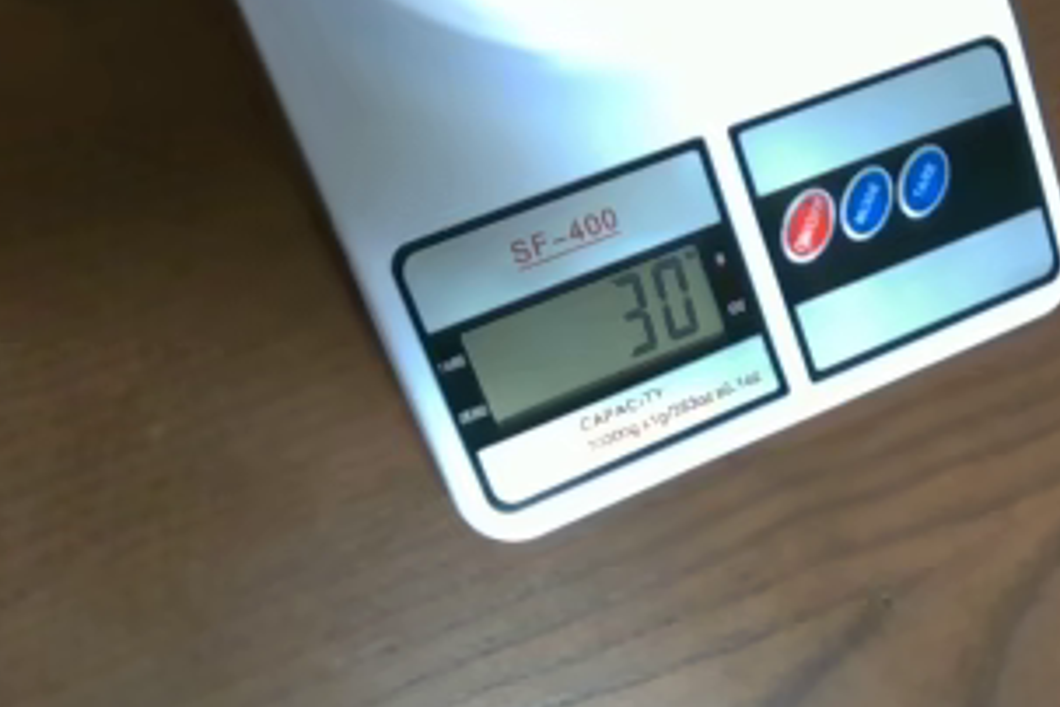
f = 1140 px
Question: I'm about to grab the display at [638, 316]. How wide is it?
Answer: 0.019 m

Question: I'm curious how long the display at [638, 316] is.
Answer: 0.051 m

